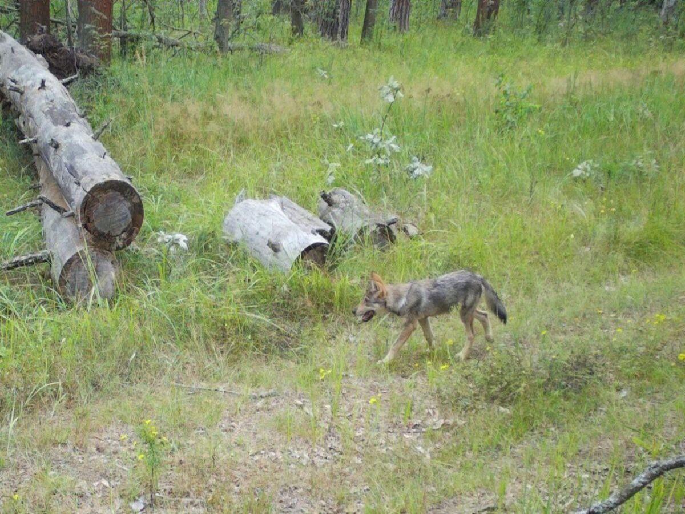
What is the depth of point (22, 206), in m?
7.723
